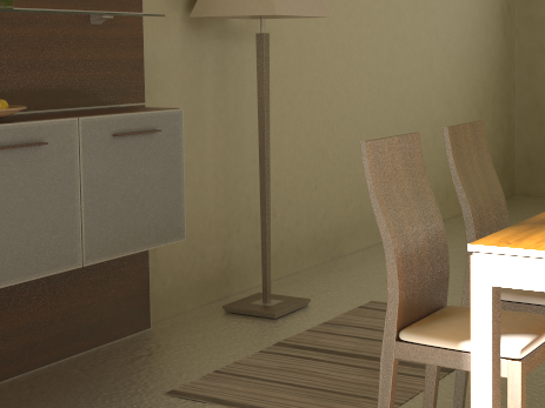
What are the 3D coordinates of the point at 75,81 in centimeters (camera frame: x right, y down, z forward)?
(-82, -51, 443)

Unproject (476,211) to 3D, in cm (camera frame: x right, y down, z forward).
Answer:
(69, 3, 351)

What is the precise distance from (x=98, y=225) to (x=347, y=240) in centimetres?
265

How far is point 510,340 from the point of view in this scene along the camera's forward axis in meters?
2.87

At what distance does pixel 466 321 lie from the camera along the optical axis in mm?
3040

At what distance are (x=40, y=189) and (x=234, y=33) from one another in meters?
1.85

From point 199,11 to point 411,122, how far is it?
257 cm

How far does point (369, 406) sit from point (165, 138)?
141 centimetres

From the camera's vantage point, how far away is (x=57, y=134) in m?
3.90

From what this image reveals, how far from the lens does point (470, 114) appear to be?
7.97 meters

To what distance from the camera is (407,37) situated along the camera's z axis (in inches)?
276

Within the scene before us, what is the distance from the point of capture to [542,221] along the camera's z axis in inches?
115

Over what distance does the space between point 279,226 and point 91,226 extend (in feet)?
6.29

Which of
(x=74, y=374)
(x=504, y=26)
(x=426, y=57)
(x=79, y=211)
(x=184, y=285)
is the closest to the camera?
(x=79, y=211)

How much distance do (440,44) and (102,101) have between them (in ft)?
11.6

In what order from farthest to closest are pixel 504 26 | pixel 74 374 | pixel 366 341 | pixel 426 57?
pixel 504 26 → pixel 426 57 → pixel 366 341 → pixel 74 374

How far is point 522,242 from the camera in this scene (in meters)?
2.61

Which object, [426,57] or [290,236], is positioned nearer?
[290,236]

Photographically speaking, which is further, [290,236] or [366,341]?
[290,236]

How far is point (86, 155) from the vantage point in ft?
13.2

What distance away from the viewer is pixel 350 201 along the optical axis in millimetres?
6498

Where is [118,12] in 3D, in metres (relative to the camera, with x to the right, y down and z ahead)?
(-0.67, -0.84, 4.60)

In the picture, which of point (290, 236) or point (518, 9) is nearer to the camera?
point (290, 236)
